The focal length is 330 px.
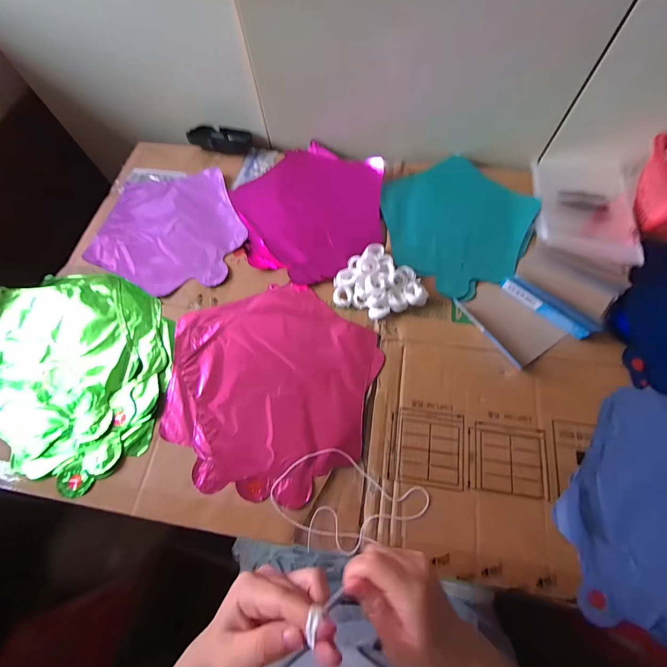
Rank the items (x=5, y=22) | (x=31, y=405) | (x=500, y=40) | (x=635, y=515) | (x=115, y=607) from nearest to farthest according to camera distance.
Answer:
(x=635, y=515)
(x=31, y=405)
(x=500, y=40)
(x=5, y=22)
(x=115, y=607)

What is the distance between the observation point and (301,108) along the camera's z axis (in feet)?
1.969

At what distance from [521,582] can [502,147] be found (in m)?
0.640

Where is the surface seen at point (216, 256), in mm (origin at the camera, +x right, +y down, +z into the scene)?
(-174, -115, 490)

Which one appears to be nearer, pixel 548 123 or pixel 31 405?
pixel 31 405

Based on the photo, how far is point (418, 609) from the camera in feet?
0.772

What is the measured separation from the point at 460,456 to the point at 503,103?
0.576 meters

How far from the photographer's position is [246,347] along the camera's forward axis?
0.425m

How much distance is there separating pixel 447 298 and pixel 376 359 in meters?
0.131

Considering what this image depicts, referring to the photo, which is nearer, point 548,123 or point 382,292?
point 382,292

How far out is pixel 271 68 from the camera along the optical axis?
55.5 centimetres

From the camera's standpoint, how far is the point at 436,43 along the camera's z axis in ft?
1.832

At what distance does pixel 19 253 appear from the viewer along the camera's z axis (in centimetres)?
88.4

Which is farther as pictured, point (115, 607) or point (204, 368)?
point (115, 607)

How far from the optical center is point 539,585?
1.084 ft

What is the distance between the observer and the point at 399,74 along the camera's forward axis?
59.4 cm

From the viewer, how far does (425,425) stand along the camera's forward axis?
0.385m

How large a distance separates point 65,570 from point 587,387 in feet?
4.581

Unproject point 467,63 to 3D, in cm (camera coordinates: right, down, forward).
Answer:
(22.7, -45.7, 55.7)

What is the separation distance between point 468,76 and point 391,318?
0.467 meters

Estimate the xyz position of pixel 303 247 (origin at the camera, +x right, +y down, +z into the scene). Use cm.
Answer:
(-4.4, -12.7, 48.7)

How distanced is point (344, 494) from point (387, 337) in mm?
192

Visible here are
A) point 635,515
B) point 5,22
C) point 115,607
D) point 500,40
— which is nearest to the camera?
point 635,515
